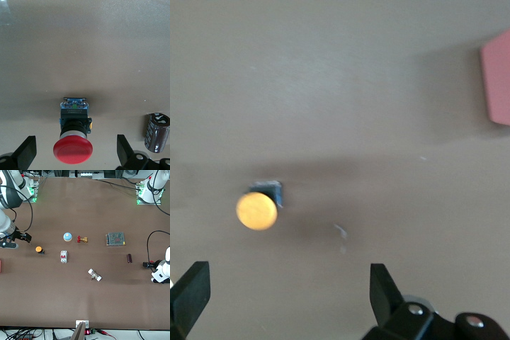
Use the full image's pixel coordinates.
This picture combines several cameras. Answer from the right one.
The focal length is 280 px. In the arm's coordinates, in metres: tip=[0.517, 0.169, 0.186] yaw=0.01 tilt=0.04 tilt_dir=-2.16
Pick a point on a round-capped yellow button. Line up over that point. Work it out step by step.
Round-capped yellow button: at (256, 210)
Where the gripper would land: (303, 195)
Gap right in the picture ≈ -0.046 m
Gap up in the picture ≈ 0.002 m
Picture right, in the arm's axes = (cos(yaw), sin(yaw)) = (cos(0.01), sin(0.01)) = (1.000, 0.010)
Picture up, in the arm's axes = (-sin(yaw), cos(yaw)) = (-0.010, 1.000)
Move = gap right × picture right + gap up × picture up = -0.046 × (1.000, 0.010) + 0.002 × (-0.010, 1.000) = (-0.046, 0.002) m
New position = tip + move = (0.517, 0.169) + (-0.046, 0.002) = (0.471, 0.171) m
Distance to move = √((-0.046)² + 0.002²) = 0.046 m
Lined up before moving (within 0.02 m)? 0.046 ≥ 0.02, so no
